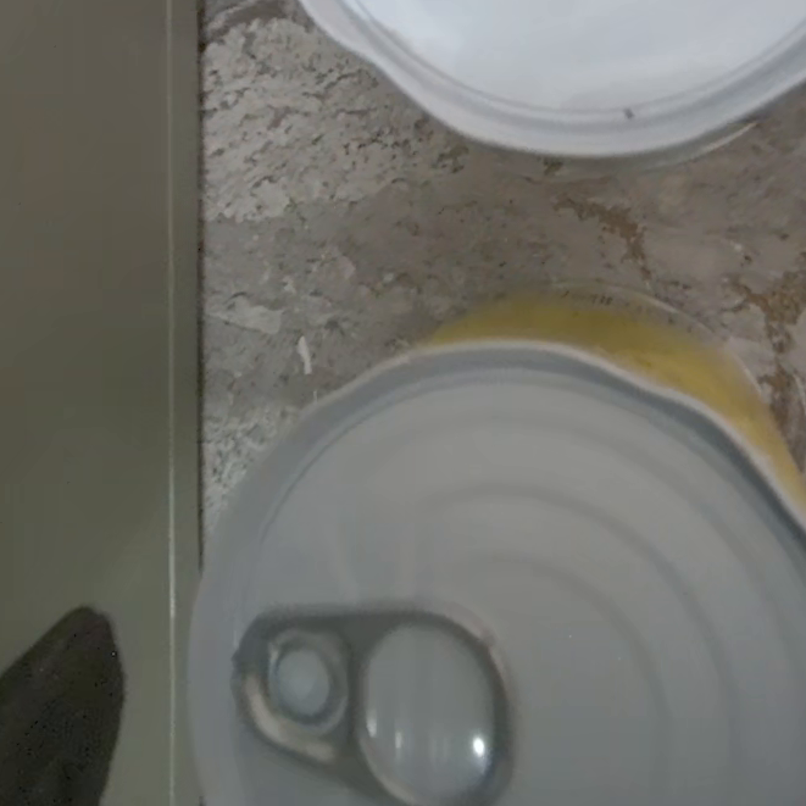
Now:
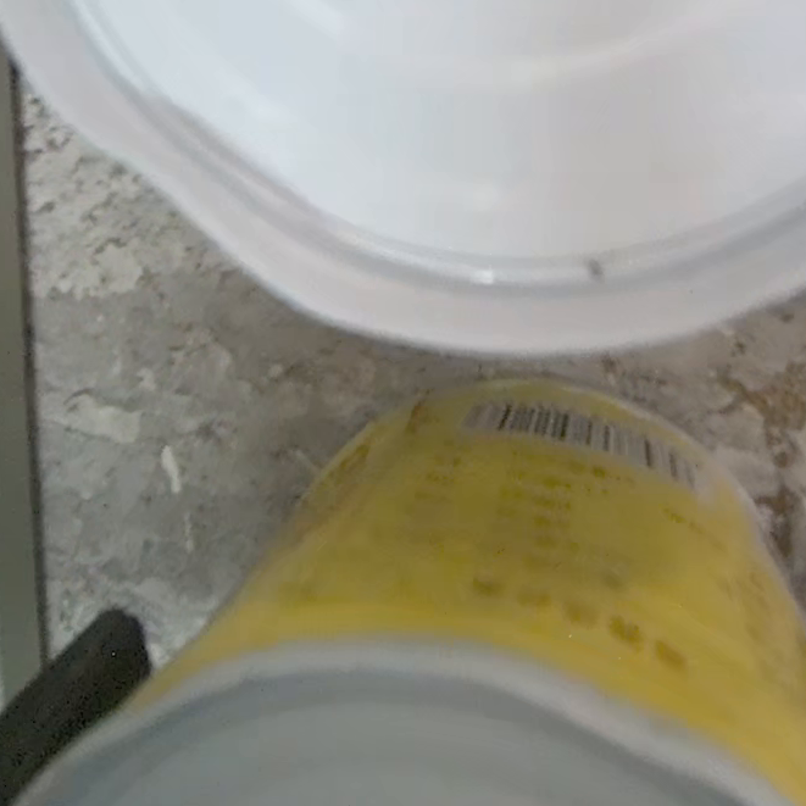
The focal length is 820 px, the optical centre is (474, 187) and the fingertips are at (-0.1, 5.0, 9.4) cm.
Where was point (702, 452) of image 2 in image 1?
[717, 340]
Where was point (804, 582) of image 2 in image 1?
[796, 444]
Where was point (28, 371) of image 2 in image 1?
[198, 276]
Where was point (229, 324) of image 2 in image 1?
[354, 242]
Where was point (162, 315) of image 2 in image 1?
[303, 235]
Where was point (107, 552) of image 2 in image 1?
[252, 420]
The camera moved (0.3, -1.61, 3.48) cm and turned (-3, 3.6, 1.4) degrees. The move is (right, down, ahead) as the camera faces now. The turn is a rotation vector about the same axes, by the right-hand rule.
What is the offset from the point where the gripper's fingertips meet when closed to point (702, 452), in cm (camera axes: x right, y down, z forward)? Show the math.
Same point in image 1: (717, 340)
Lens distortion: small
Without the rotation = (717, 340) rotated by (3, -3.6, -1.4) degrees = (663, 289)
Shift in y = 289 − 452 = -163 px
Pixels from centre = 289 − 187 = 102 px
Depth = (focal length × move down − pixels from centre × move ahead) ÷ shift = (820 × (-1.61) − 102 × 3.48) ÷ (-163) = (-1320.2 − 354.96) ÷ (-163) = -1675.16 ÷ (-163) = 10.3 cm
Right of the camera ≈ 2.9 cm
Down from the camera ≈ 3.1 cm
Offset = (right, down, depth) − fingertips = (2.9, 3.1, 10.3) − (-0.1, 5.0, 9.4) = (3.0, -1.9, 0.9) cm
Is that point where the fingertips would close? no
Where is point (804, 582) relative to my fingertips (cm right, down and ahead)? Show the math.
Same point in image 1: (796, 444)
Lens distortion: small
Without the rotation = (796, 444) rotated by (3, -3.6, -1.4) degrees = (739, 385)
Shift in y = 385 − 582 = -197 px
Pixels from centre = 385 − 187 = 198 px
Depth = (focal length × move down − pixels from centre × move ahead) ÷ shift = (820 × (-1.61) − 198 × 3.48) ÷ (-197) = (-1320.2 − 689.04) ÷ (-197) = -2009.24 ÷ (-197) = 10.2 cm
Right of the camera ≈ 4.1 cm
Down from the camera ≈ 4.6 cm
Offset = (right, down, depth) − fingertips = (4.1, 4.6, 10.2) − (-0.1, 5.0, 9.4) = (4.2, -0.4, 0.8) cm
Is that point where the fingertips would close? maybe
